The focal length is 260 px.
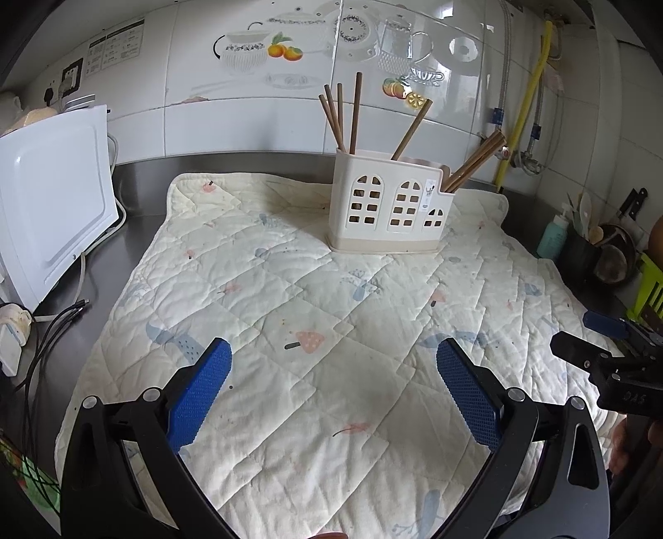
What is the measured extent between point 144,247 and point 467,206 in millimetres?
681

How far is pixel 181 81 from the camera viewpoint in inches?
12.85

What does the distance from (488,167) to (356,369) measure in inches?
23.59

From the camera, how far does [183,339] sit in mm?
206

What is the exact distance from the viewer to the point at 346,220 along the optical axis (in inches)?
13.95

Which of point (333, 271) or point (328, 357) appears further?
point (333, 271)

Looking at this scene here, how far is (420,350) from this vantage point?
0.237 metres

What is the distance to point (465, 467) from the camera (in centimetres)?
13.3

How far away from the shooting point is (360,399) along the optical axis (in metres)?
0.188

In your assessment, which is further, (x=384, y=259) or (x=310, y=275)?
(x=384, y=259)

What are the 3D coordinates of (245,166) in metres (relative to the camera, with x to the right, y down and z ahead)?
(-0.167, -0.191, 0.436)

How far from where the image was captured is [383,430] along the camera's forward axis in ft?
0.542

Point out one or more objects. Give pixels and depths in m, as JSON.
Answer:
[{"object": "steel counter", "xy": [136, 199], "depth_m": 0.424}]

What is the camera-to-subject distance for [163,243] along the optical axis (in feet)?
1.115

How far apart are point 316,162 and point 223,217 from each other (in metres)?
0.202

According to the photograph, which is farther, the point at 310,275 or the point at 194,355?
the point at 310,275

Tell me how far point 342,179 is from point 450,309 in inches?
8.56

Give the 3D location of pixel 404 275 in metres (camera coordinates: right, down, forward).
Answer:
(0.097, 0.009, 0.345)
